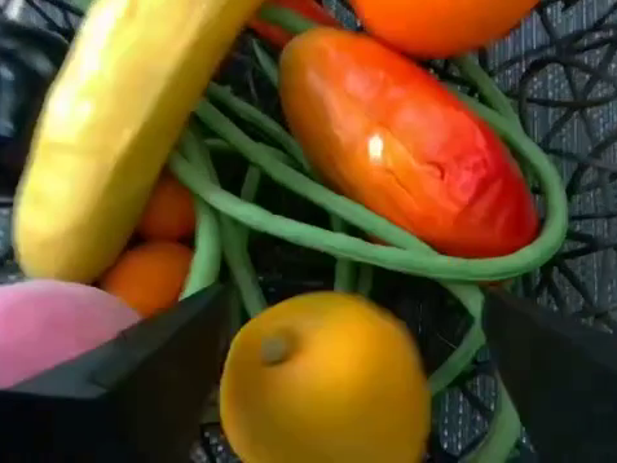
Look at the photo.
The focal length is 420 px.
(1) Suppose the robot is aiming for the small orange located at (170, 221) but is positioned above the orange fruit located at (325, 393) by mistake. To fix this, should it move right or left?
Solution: left
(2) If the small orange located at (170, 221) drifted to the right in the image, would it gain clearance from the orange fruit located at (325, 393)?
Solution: no
